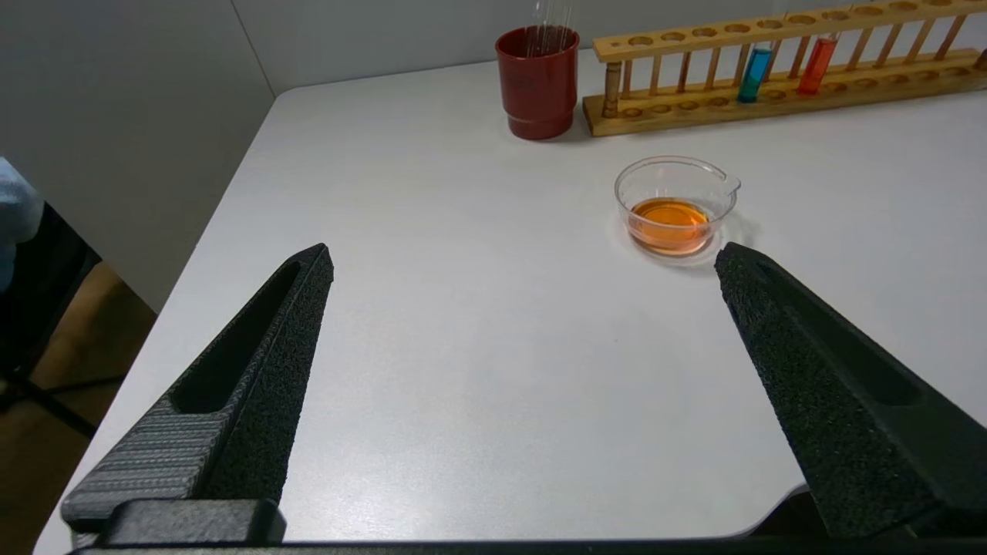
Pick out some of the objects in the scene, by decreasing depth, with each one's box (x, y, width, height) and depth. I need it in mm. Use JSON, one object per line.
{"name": "black chair", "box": [0, 204, 100, 234], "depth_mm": 994}
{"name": "wooden test tube rack", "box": [583, 0, 404, 136], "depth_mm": 552}
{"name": "dark red cup", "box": [496, 28, 83, 112], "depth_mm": 476}
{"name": "test tube", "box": [797, 33, 41, 63], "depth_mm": 467}
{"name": "test tube", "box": [737, 43, 35, 60], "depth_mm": 464}
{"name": "clear glass dish", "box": [615, 156, 125, 101], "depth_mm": 408}
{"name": "orange liquid", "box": [628, 198, 81, 58], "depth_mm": 364}

